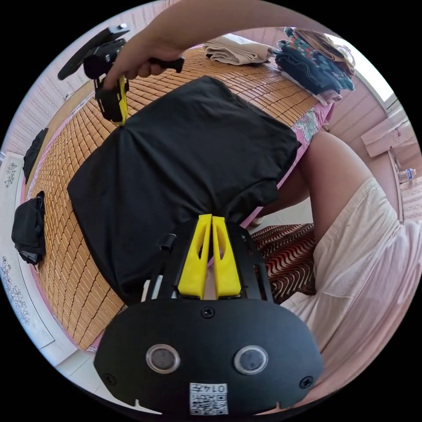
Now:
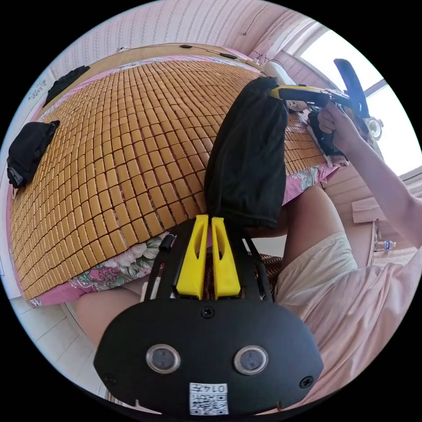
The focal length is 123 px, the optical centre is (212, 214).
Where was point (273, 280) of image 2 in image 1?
[309, 259]
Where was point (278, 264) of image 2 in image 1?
[311, 235]
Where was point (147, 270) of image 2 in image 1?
hidden
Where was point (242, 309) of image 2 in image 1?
on the gripper
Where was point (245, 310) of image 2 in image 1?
on the gripper
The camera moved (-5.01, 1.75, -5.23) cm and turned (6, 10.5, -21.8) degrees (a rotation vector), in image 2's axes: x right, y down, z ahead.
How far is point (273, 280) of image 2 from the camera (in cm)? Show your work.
In image 1: (309, 259)
Lens distortion: too large to triangulate
Depth ≈ 31.2 cm
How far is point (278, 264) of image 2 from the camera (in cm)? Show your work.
In image 1: (311, 235)
Lens distortion: too large to triangulate
Depth ≈ 41.3 cm
